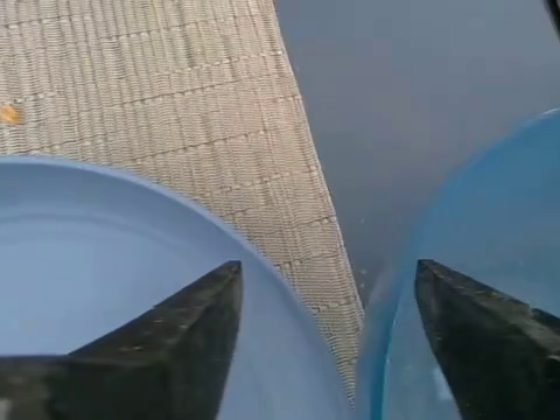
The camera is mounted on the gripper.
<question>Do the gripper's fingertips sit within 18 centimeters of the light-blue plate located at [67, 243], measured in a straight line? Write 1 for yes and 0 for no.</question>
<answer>1</answer>
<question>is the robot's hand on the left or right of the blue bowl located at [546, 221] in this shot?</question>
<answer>left</answer>
